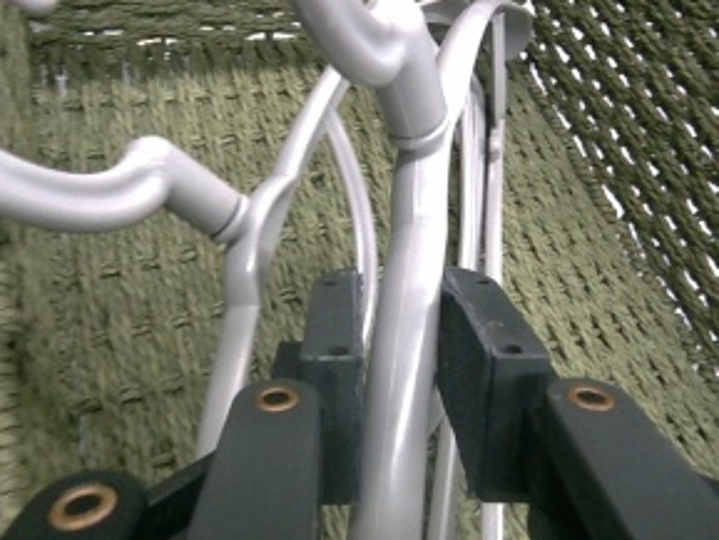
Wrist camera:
How far away does the spot at [483, 411] sit from the point where this was shot, in metres?
Answer: 0.078 m
Kindly provide the distance between the spot at [95, 190] and the spot at [148, 195]. (Unit: metres)
Answer: 0.011 m
Would the spot at [41, 319] be farther from the viewpoint than the spot at [95, 190]?
Answer: Yes
Does the camera see the spot at [36, 6] from a shorter distance than the spot at [83, 51]?
Answer: Yes
how far is the spot at [41, 319] from the spot at [483, 411] in real life
(Unit: metres)
Answer: 0.127 m
